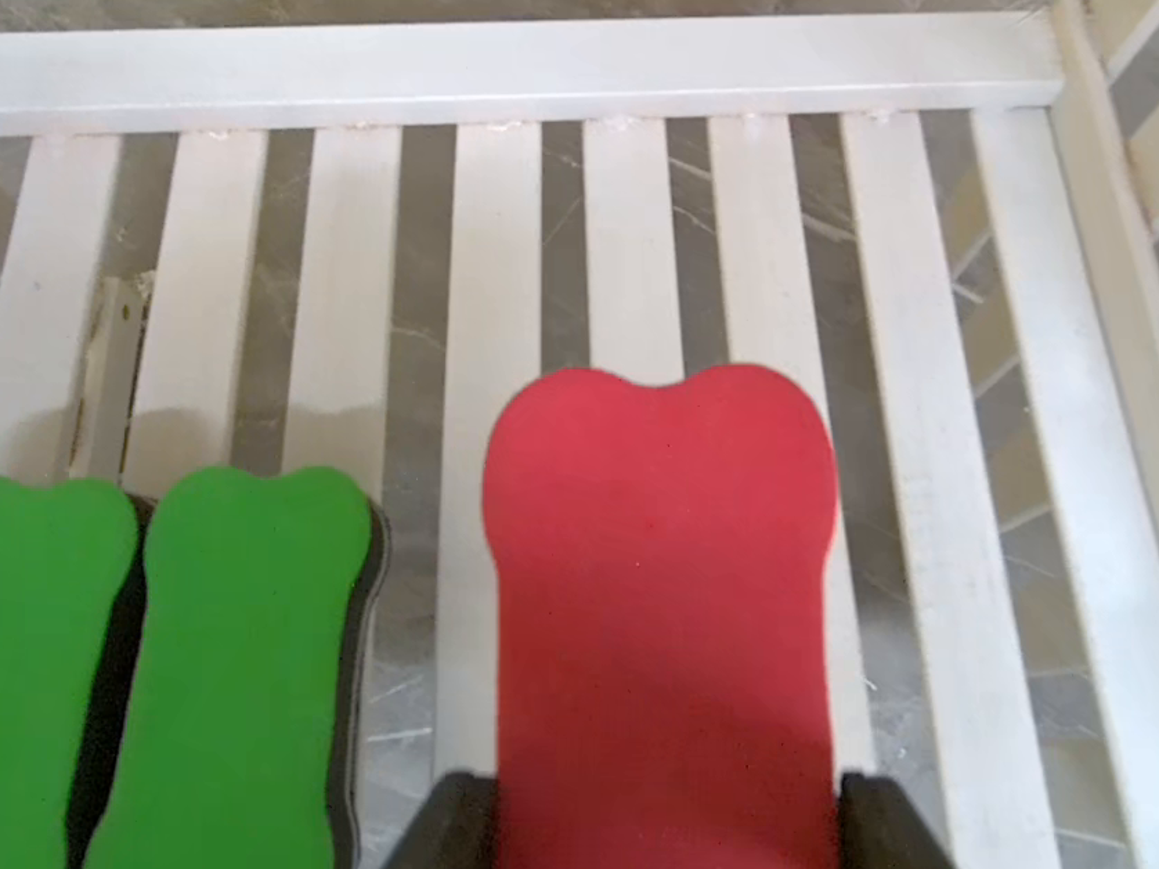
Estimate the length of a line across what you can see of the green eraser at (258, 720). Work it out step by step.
Actual size: about 3.6 cm
Edges: (127, 709), (353, 729)
Apparent size = sqrt((353 - 127)^2 + (729 - 709)^2) = 227 px
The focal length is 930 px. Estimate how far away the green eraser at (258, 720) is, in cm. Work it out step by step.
Distance from the camera = focal length * actual size / apparent size = 930 * 3.6 / 227 = 14.7 cm
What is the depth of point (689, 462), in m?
0.10
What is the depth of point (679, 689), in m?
0.09
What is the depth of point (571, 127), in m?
0.22
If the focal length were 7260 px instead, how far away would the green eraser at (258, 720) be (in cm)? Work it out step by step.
Distance from the camera = focal length * actual size / apparent size = 7260 * 3.6 / 227 = 115.1 cm
